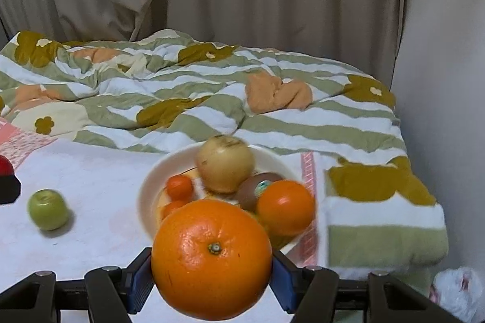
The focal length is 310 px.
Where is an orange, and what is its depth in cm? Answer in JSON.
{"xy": [210, 254], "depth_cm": 11.1}
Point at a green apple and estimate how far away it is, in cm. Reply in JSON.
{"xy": [47, 209], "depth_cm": 32.0}
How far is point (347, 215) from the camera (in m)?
0.49
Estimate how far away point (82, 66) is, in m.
1.04
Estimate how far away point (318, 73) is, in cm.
101.4
